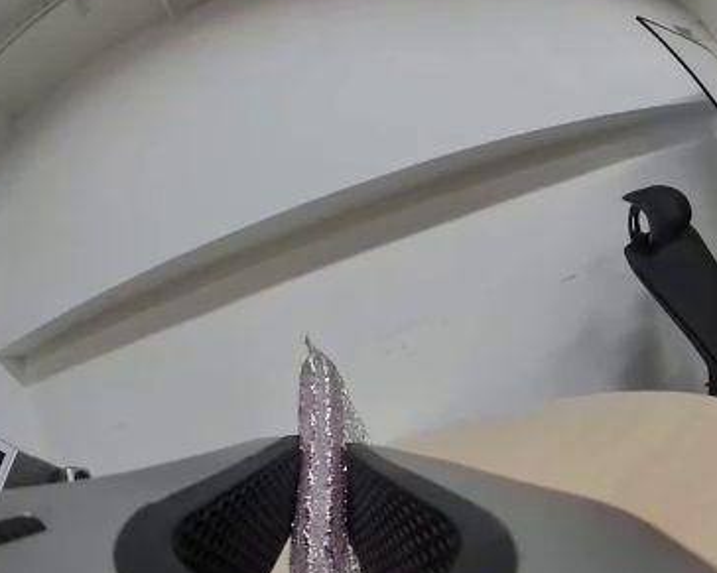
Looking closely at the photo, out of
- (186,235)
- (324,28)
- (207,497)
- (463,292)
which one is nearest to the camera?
(207,497)

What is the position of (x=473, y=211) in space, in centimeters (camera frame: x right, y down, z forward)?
(40.9, -26.2, 101.5)

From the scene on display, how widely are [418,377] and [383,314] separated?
0.726 ft

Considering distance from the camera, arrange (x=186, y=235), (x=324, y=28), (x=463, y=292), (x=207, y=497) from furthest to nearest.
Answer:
(x=324, y=28) → (x=463, y=292) → (x=186, y=235) → (x=207, y=497)

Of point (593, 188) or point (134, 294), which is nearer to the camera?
point (134, 294)

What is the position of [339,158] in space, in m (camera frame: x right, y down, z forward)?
(-0.054, -0.403, 0.891)

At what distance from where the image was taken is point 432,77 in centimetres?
98.2

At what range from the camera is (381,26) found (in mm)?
1077

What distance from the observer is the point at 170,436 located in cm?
82.2

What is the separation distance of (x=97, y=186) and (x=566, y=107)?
1883 mm

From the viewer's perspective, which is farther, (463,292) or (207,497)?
(463,292)

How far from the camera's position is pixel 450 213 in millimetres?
1012

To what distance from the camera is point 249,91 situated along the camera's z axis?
0.983 metres

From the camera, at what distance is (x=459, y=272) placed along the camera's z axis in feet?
3.156

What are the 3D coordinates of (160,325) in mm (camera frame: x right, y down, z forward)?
(-694, 142, 909)

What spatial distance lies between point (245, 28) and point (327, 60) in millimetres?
543

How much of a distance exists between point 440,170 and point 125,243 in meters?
1.108

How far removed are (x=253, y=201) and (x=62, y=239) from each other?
846mm

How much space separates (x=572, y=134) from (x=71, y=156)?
2207mm

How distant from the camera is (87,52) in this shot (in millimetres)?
1061

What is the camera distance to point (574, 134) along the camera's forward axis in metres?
1.038

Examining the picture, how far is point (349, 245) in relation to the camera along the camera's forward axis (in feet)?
3.225

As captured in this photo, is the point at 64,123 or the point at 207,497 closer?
the point at 207,497
